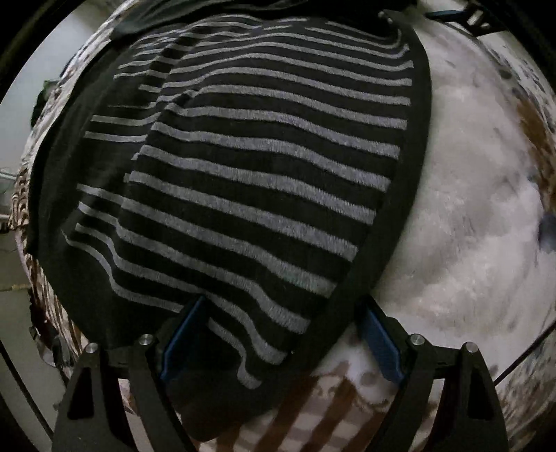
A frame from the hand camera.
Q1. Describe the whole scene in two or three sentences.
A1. A dark piece of cloth with light grey stripes lies creased across most of the view. Two black gripper fingers reach in from the bottom edge. Beneath and around the cloth there is pale, patterned fabric with some brown markings.

Q2. Depth of the black garment @ (263, 181) from the viewer in cm?
A2. 10.1 centimetres.

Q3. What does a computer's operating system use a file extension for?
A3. Identifying the file's type

Q4. How much distance separates the camera from the surface at (258, 163) in cm?
A4. 10.1 centimetres.

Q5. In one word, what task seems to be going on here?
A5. Folding

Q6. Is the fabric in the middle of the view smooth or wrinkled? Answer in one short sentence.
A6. It is wrinkled, with several creases.

Q7. What's the range from the camera to the surface at (286, 138) in cm?
A7. 10.1 centimetres.

Q8. How far from the camera would you say the surface at (121, 264) is in cm?
A8. 10.2 centimetres.

